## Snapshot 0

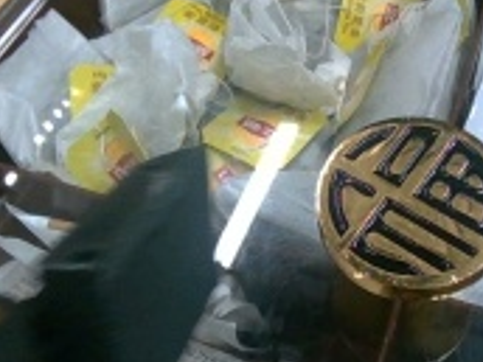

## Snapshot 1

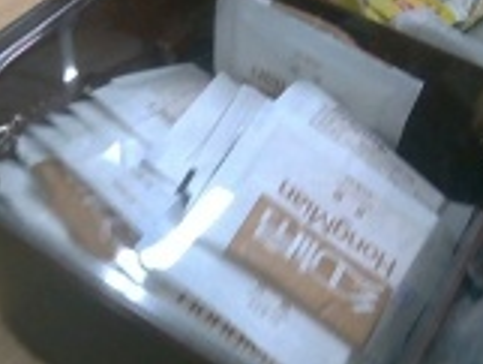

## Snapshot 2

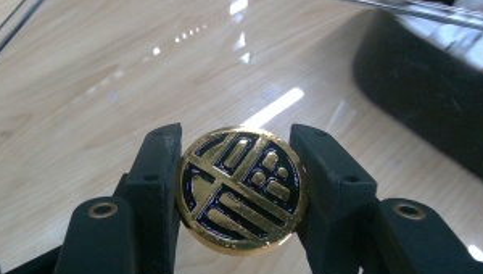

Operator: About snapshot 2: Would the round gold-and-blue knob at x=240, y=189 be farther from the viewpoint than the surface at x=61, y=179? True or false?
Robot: false
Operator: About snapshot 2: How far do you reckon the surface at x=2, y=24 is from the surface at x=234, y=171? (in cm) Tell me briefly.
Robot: Straight line: 30 centimetres.
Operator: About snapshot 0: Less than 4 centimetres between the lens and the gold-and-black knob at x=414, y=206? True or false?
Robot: false
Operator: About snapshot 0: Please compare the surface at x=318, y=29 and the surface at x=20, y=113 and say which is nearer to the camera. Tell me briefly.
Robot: The surface at x=20, y=113, I think.
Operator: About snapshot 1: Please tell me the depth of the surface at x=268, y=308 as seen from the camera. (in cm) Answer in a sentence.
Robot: Its depth is about 16 centimetres.
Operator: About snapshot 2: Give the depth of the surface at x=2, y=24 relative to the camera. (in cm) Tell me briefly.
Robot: Roughly 29 centimetres from the viewpoint.
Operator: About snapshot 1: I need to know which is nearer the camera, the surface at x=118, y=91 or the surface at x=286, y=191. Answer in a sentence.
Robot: I'd say the surface at x=286, y=191.
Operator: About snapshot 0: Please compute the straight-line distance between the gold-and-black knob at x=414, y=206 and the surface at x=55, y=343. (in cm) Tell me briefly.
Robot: About 6 centimetres.
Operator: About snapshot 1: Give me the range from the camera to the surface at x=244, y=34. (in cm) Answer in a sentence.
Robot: The depth is 21 centimetres.
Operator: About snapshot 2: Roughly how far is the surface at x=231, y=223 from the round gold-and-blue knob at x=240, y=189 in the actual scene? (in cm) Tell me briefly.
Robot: About 1 centimetre apart.
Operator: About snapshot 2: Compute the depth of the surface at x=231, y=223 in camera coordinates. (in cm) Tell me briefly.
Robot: Around 9 centimetres.
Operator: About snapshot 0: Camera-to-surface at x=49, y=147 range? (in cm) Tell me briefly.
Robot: About 17 centimetres.
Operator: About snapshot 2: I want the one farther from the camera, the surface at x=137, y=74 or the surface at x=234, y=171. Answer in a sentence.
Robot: The surface at x=137, y=74, it's more distant.
